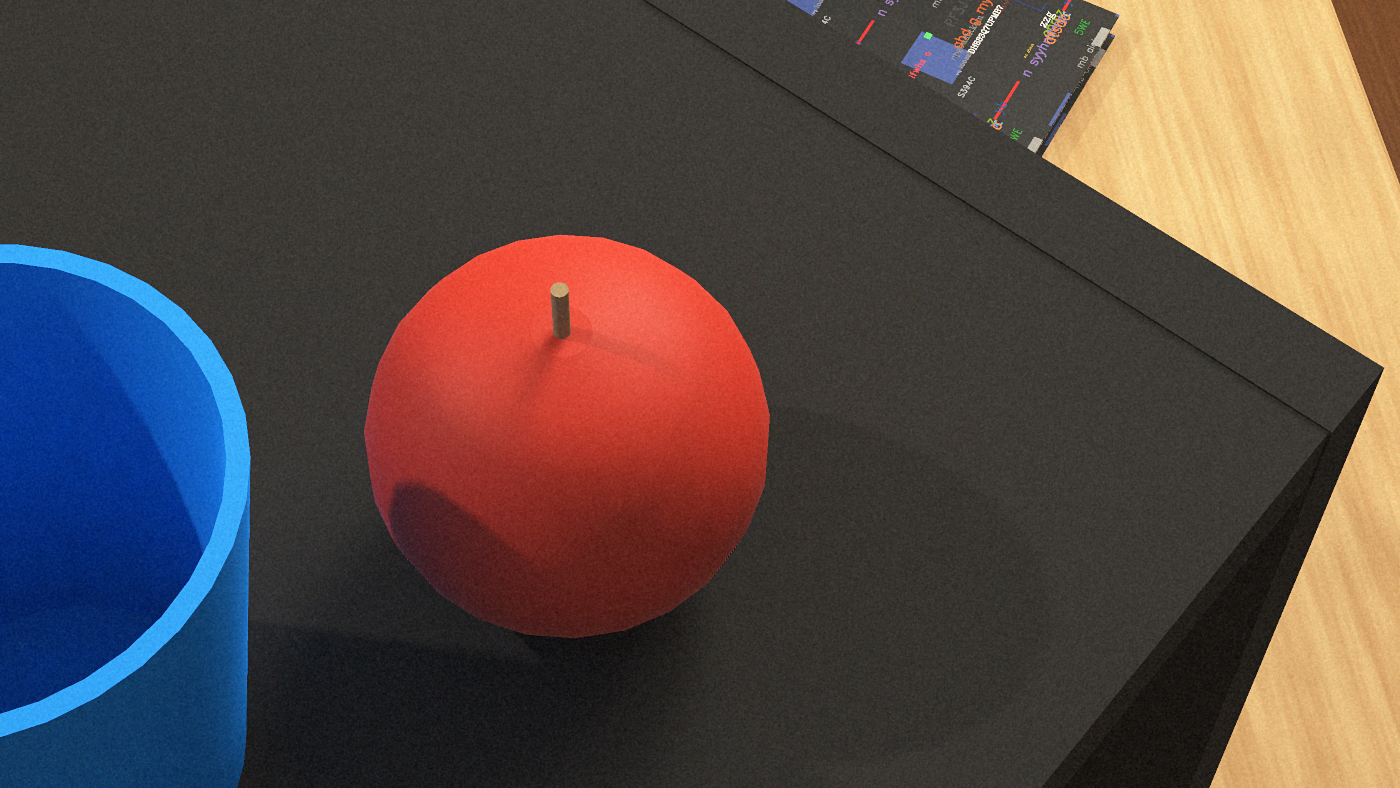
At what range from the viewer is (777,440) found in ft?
1.388

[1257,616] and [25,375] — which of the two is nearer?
[25,375]

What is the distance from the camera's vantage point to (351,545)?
1.350ft

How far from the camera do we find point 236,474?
32.7cm

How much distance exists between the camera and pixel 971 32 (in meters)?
0.864

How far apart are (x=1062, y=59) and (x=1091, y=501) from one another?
46.2 cm

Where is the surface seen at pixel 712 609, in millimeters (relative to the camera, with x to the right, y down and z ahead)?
(2, 33, 406)

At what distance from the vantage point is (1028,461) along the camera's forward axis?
1.382 ft

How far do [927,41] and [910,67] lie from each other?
1.3cm

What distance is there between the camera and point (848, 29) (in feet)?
2.836

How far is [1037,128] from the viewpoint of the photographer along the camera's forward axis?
84.2 cm

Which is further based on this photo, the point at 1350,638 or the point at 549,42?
the point at 1350,638

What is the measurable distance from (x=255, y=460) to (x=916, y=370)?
10.9 cm

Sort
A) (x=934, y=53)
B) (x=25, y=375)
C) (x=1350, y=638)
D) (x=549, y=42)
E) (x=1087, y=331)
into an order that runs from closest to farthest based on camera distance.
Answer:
(x=25, y=375) < (x=1087, y=331) < (x=549, y=42) < (x=1350, y=638) < (x=934, y=53)

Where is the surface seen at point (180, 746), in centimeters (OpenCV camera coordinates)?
(-6.9, 4.7, 34.5)

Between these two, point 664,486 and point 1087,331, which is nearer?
point 664,486

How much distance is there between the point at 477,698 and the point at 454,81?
122mm

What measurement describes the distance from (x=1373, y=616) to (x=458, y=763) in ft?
1.428

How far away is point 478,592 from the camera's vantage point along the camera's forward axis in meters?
0.374

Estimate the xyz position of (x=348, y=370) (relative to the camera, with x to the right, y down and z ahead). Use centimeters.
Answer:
(-5.8, -0.4, 42.9)

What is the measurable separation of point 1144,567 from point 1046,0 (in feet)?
1.608

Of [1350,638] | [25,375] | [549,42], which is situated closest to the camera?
[25,375]

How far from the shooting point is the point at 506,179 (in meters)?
0.451
